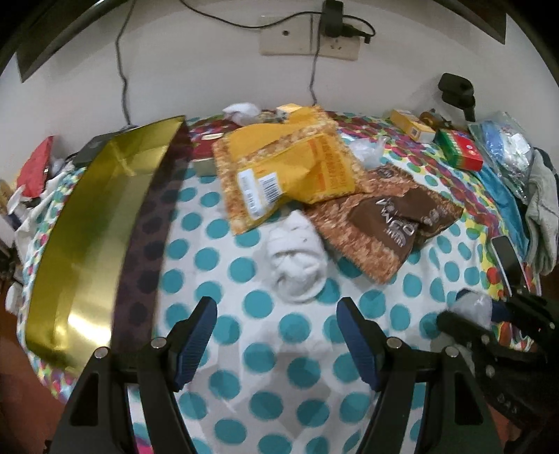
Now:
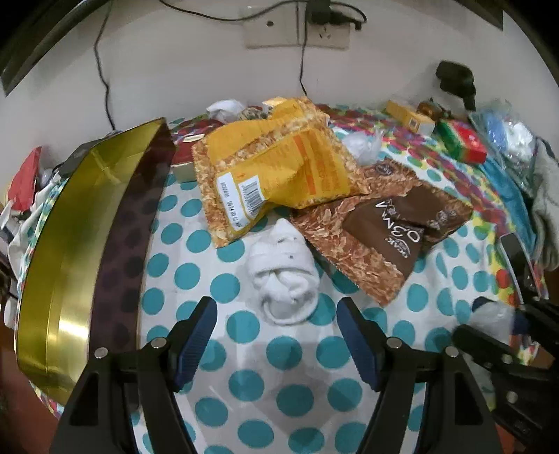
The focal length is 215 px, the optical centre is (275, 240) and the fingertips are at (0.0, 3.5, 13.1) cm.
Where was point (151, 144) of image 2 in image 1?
[173, 140]
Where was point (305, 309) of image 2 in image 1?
[315, 288]
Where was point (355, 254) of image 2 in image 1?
[358, 242]
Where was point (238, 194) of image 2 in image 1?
[257, 187]
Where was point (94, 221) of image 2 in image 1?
[112, 210]
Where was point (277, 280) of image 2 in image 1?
[292, 260]
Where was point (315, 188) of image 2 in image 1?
[325, 185]
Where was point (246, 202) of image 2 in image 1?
[264, 194]
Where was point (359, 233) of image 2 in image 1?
[362, 225]
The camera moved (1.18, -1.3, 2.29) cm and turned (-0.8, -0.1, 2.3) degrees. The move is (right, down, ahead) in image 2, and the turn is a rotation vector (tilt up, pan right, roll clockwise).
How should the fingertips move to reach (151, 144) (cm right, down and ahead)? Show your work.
Match in image 1: (173, 140)
Lens distortion: too large to triangulate
Estimated depth: about 19.4 cm
Right of the camera: about -13.9 cm
Down from the camera: about -10.7 cm
From the fingertips = (right, down, depth) - fingertips = (-13.9, -10.7, 19.4) - (0.0, 3.5, 13.1) = (-13.9, -14.2, 6.3) cm
Between the fingers? no
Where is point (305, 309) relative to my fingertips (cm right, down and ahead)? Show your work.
Match in image 1: (315, 288)
Lens distortion: small
Corrected for the turn = (315, 288) rotated by (0.8, 0.1, -2.3) degrees = (317, 283)
Shift in y = 283 - 309 = -26 px
Pixels from centre = 283 - 240 = 43 px
Depth = (focal length * move down - pixels from centre * move ahead) / shift = (215 * (-1.3) - 43 * 2.29) / (-26) = (-279.5 - 98.47) / (-26) = -377.97 / (-26) = 14.5 cm
Right of the camera: about 2.1 cm
Down from the camera: about 4.9 cm
From the fingertips = (right, down, depth) - fingertips = (2.1, 4.9, 14.5) - (0.0, 3.5, 13.1) = (2.1, 1.4, 1.4) cm
Between the fingers? maybe
